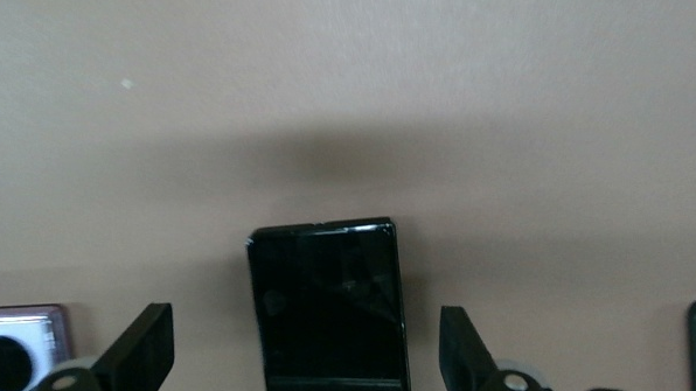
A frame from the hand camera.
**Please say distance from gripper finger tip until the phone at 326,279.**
Looks like 0.042 m.

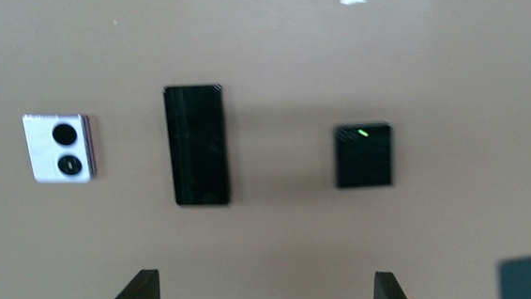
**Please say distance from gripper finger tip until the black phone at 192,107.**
Looks like 0.321 m.

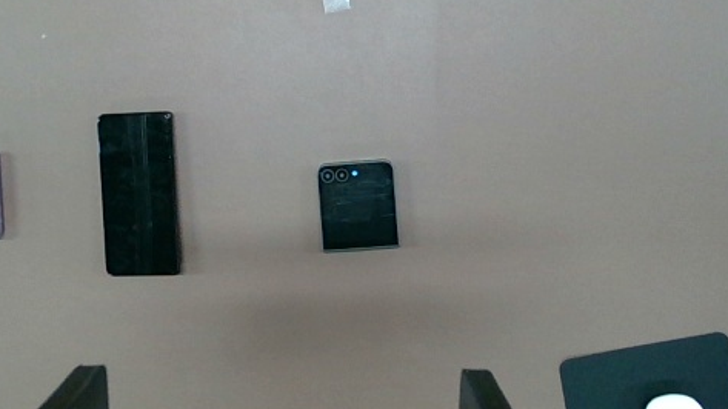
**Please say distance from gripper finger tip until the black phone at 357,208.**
Looks like 0.404 m.

